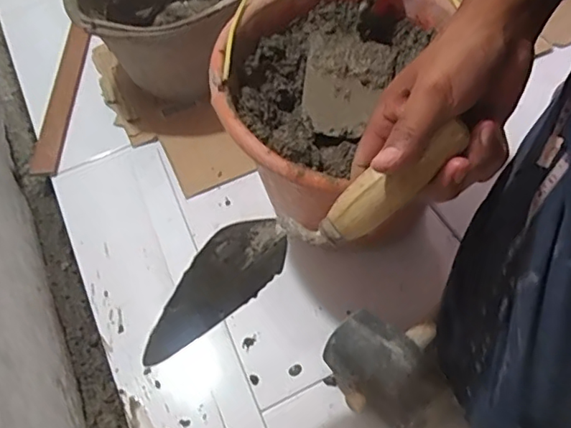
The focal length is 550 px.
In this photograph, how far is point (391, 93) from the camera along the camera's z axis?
1.234 ft

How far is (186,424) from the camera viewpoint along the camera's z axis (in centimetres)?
53.7

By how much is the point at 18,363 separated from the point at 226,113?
10.84 inches

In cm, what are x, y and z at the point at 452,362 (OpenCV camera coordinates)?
(14.8, 13.1, 48.8)

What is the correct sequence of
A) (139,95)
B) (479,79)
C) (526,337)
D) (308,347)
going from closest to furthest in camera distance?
(479,79) < (526,337) < (308,347) < (139,95)

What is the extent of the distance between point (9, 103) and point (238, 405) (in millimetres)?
619

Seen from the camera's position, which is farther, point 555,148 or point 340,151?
point 340,151

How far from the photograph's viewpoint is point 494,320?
43.6 cm

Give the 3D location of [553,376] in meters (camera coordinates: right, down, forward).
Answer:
(0.191, 0.116, 0.395)

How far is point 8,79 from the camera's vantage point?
2.938 feet

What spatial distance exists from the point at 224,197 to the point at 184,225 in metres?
0.06

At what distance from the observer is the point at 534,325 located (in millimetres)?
400

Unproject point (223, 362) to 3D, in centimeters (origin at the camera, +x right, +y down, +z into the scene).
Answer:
(-6.4, 15.3, 56.9)

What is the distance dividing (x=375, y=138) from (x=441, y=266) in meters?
0.27

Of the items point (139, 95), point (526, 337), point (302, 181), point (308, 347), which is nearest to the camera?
point (526, 337)

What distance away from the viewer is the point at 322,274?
60.9cm

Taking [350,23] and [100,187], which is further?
[100,187]

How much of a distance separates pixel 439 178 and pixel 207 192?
383 mm

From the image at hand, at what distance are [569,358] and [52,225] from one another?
613 mm

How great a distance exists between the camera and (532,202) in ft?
1.36

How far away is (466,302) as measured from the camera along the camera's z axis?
1.557ft

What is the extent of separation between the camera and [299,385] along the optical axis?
0.55 metres

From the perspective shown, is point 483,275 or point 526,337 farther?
point 483,275
